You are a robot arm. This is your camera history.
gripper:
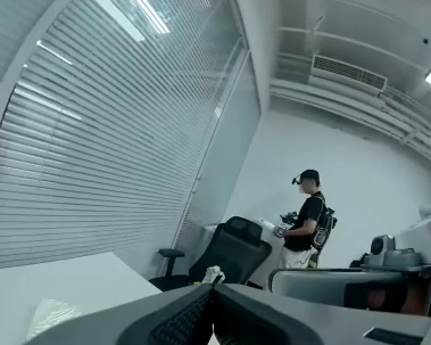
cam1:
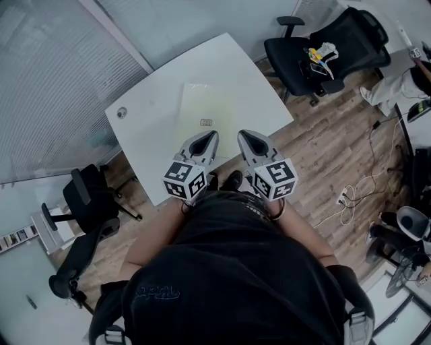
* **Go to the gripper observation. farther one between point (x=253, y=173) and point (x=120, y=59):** point (x=253, y=173)
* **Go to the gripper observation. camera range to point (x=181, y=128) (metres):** 0.932
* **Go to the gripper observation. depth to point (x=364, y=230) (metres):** 1.858
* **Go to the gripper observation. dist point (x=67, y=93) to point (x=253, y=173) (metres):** 2.120
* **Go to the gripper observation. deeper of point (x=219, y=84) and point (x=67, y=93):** point (x=219, y=84)
